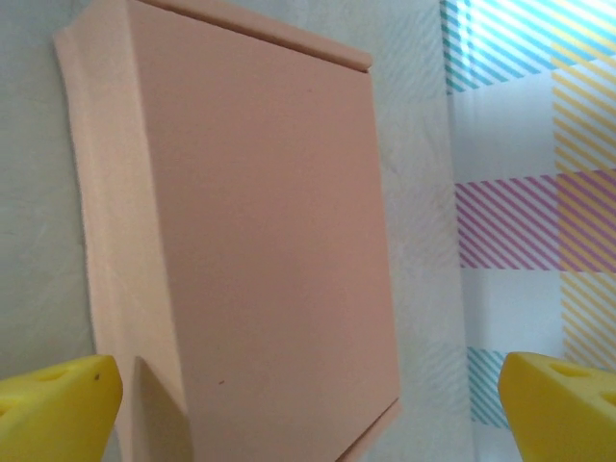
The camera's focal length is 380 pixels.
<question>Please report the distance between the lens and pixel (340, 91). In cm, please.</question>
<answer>approx. 13.5 cm</answer>
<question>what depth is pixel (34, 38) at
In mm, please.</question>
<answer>approx. 101 mm</answer>
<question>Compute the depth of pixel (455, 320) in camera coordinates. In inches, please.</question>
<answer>approx. 13.8 in</answer>
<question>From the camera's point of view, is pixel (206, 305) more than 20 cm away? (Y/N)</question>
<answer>N</answer>
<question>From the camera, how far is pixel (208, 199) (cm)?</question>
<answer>approx. 9.2 cm</answer>
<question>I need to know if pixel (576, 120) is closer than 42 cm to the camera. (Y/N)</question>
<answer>Y</answer>
